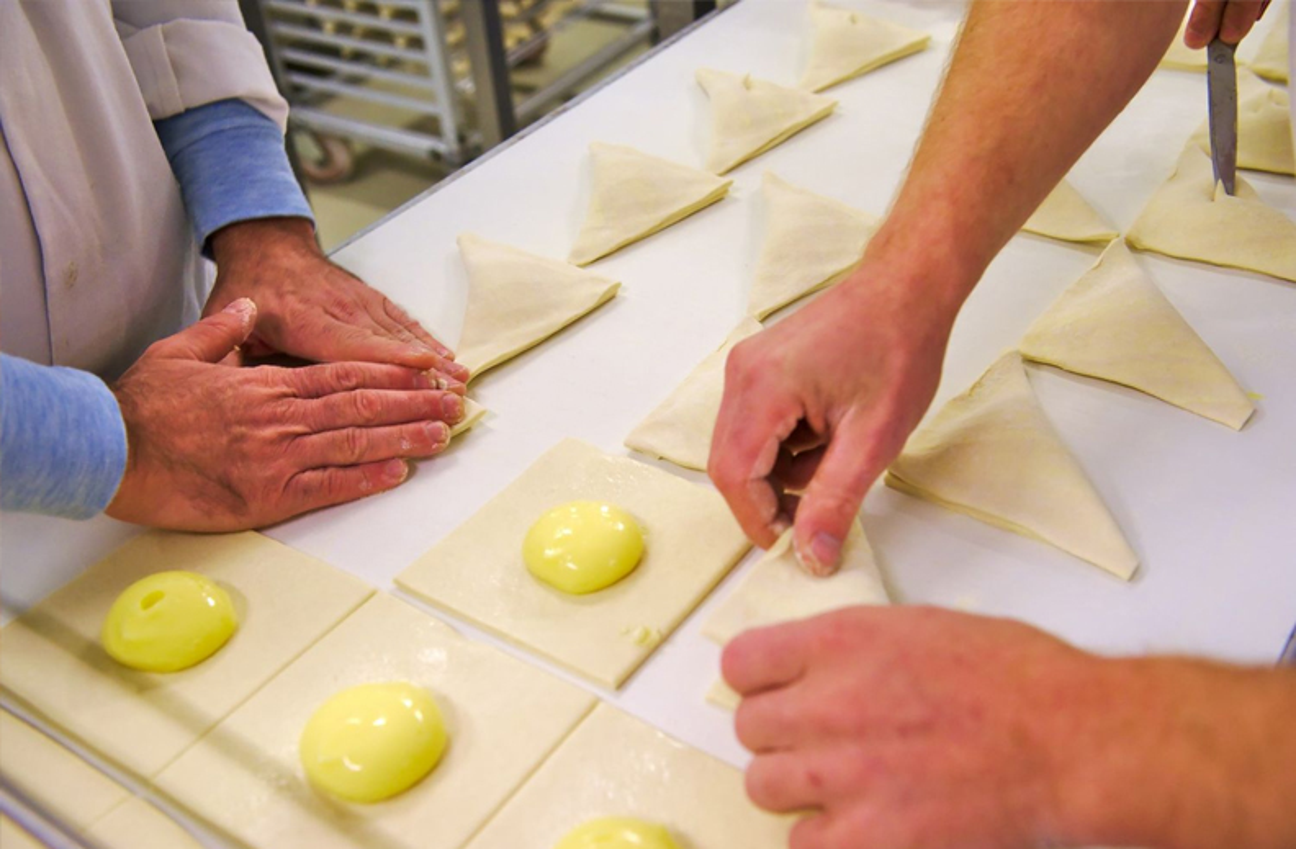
farther item, the triangular dough piece at (1012, 470) vs the knife at (1223, 112): The knife.
the dough square at (593, 617) camera distance: 667 millimetres.
point (1051, 157) camera depth: 701 millimetres.
spatial distance the triangular dough piece at (1012, 470) to the knife at (1223, 112): 328 millimetres.
d(point (13, 113), the dough square at (593, 617)): 390 millimetres.
point (13, 113) distance from viewpoint: 729 millimetres.
